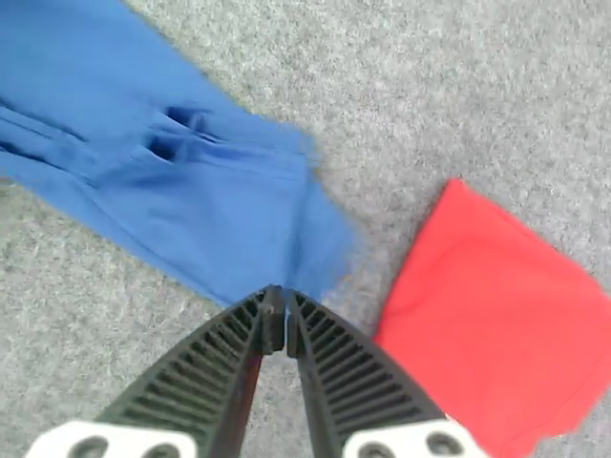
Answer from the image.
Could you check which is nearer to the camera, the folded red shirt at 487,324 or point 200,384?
point 200,384
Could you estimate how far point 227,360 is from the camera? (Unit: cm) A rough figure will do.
about 10 cm
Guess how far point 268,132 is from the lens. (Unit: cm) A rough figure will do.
about 27 cm
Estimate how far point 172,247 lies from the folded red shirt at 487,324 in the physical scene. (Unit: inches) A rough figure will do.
about 8 in
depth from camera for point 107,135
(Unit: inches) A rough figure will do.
about 10 in
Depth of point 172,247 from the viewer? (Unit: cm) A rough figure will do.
about 26 cm
